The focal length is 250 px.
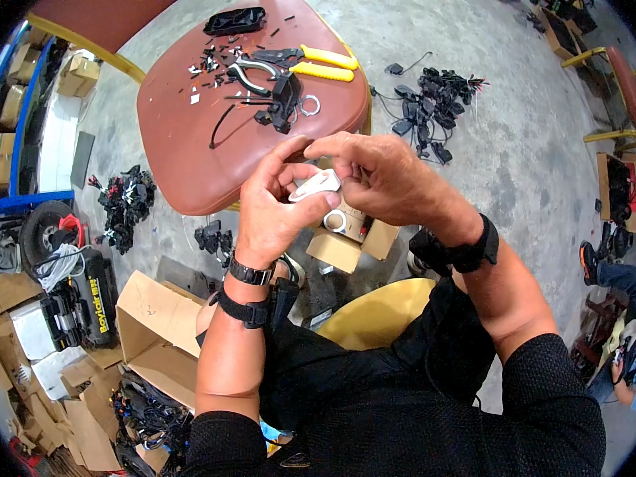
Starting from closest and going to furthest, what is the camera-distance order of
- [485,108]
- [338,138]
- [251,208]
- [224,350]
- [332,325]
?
[338,138] → [251,208] → [224,350] → [332,325] → [485,108]

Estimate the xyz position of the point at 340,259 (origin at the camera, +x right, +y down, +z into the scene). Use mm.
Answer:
(60, 57, 660)

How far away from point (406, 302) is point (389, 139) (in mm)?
403

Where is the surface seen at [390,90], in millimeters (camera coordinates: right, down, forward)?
(240, -497, 681)

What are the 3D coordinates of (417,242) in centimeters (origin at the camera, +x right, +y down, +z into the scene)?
(12.2, 0.5, 28.2)

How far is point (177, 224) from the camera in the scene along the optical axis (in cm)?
85.7

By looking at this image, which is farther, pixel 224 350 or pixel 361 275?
pixel 361 275

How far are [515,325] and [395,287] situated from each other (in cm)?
34.0

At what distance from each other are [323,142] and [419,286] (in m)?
0.434

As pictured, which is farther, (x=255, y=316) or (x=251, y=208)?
(x=255, y=316)

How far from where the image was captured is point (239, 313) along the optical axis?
267 millimetres

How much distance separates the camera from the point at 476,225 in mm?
212

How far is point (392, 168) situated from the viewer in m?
0.198

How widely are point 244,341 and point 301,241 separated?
0.532m

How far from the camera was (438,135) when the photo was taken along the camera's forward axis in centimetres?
67.9

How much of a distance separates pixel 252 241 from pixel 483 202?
80.1cm

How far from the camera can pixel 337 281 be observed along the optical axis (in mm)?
802

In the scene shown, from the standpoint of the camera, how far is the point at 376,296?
55.2cm

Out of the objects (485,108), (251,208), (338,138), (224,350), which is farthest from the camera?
(485,108)

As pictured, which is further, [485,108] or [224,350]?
[485,108]

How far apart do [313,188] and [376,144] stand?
0.347 ft

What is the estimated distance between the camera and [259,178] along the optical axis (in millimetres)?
242

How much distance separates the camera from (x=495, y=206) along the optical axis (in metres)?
0.695
